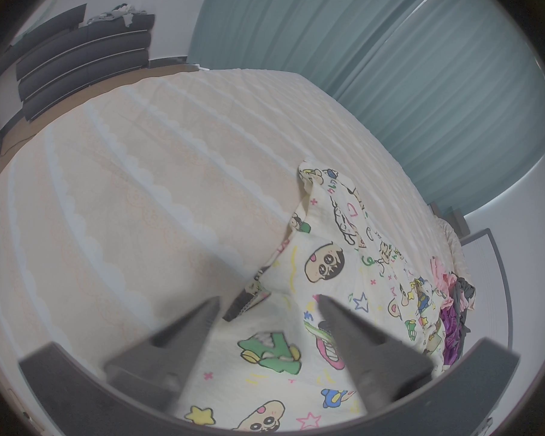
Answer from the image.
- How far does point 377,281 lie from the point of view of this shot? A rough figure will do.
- Looks like 20 centimetres.
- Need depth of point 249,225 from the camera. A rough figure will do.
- It's about 15 centimetres away.
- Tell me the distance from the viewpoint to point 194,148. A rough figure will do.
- 16 centimetres from the camera.
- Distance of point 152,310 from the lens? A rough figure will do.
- The depth is 8 centimetres.
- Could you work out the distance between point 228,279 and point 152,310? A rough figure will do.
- Somewhere around 6 centimetres.
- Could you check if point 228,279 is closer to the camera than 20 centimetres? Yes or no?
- yes
